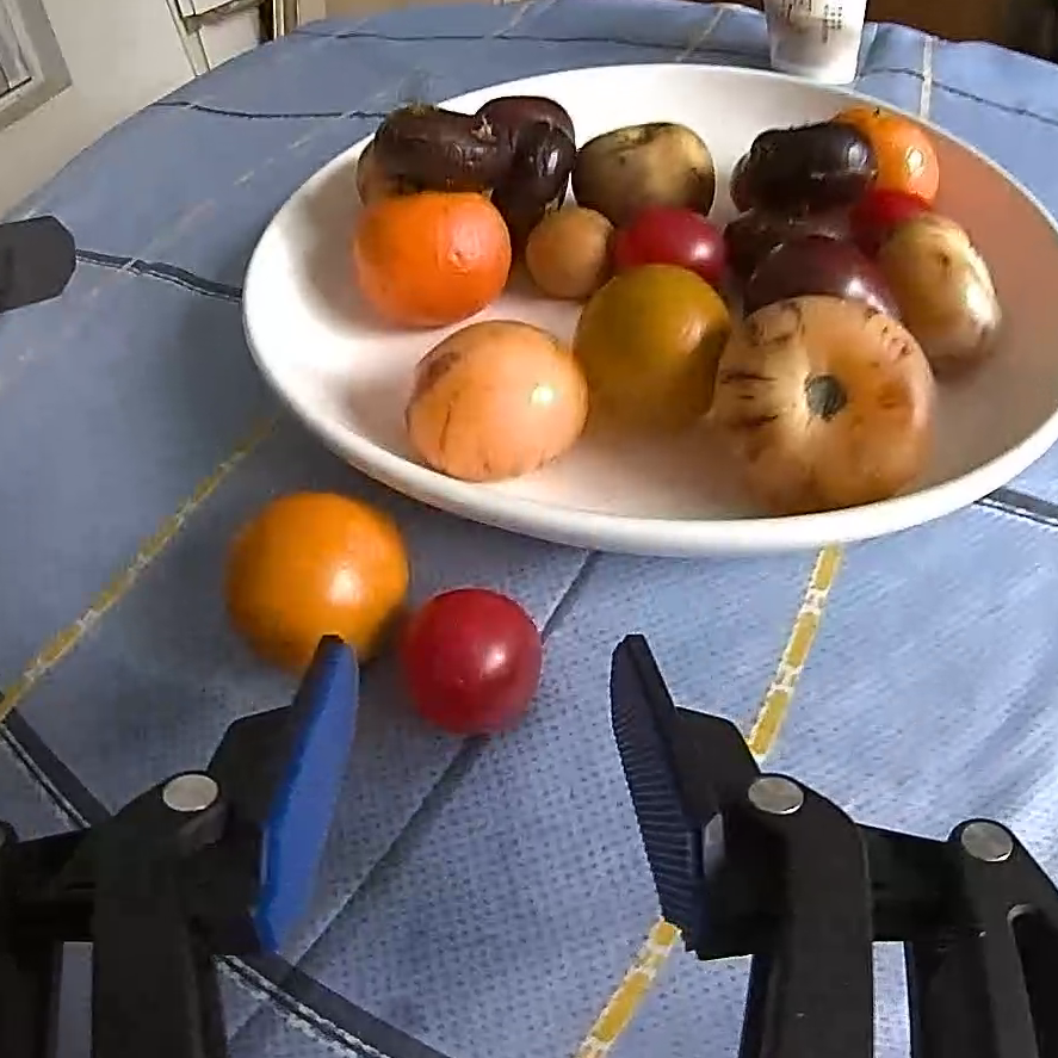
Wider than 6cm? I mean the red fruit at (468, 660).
no
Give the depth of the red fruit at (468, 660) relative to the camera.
about 12.9cm
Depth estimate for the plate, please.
about 13.3cm
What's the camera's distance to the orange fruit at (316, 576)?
about 14.0cm
